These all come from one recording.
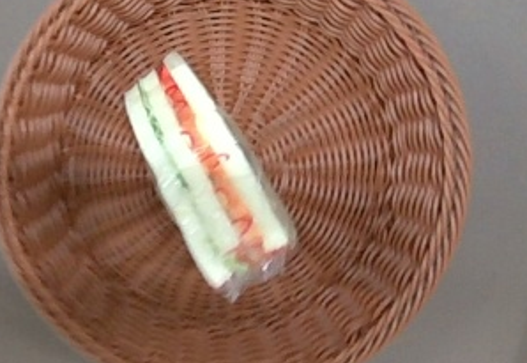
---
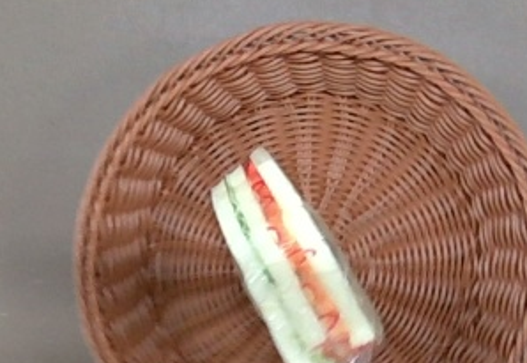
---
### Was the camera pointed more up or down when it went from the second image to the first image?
down

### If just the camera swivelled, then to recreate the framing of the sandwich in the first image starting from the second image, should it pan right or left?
right

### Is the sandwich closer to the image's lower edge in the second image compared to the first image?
yes

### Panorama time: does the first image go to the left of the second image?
no

